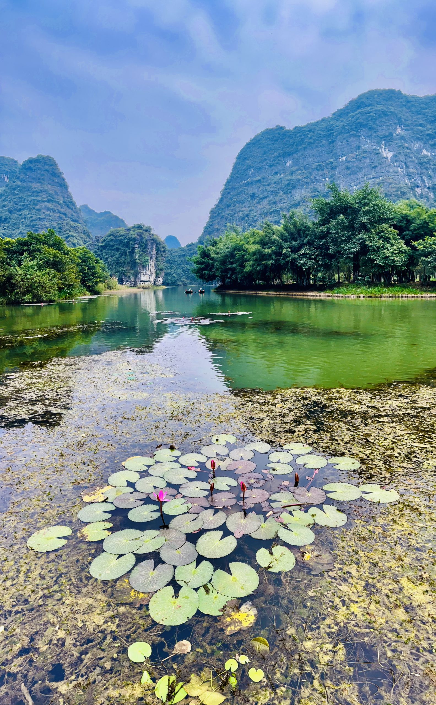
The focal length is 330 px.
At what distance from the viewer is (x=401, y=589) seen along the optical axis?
2.07 meters

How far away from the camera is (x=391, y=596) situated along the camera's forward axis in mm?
2029

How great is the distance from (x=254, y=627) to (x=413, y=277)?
1783 inches

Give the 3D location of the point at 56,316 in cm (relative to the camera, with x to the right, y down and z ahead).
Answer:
(-1013, -227, 2055)

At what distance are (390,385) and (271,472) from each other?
13.3 feet

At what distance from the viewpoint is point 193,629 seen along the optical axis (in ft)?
6.01

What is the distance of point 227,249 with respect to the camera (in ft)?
166

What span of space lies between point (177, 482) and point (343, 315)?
16.9 meters

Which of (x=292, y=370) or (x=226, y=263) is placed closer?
(x=292, y=370)

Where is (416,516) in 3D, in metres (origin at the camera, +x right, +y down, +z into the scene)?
(1.66, 1.38, 2.75)

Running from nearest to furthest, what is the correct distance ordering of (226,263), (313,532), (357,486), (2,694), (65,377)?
1. (2,694)
2. (313,532)
3. (357,486)
4. (65,377)
5. (226,263)

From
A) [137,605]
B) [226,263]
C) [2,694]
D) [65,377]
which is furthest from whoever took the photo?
[226,263]

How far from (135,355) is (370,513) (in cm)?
793

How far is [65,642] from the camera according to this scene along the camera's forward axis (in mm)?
1797

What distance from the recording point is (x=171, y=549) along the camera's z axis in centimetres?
237

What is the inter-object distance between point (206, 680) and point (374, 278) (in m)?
43.1

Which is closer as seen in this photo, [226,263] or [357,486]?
[357,486]

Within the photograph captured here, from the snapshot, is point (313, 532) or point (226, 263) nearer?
point (313, 532)

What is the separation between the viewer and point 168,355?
9.73 meters

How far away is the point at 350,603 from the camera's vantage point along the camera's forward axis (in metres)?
1.98

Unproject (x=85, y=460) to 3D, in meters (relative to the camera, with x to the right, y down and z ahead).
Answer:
(-1.54, 1.25, 3.80)

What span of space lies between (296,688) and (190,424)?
3349mm

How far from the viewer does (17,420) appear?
509 cm
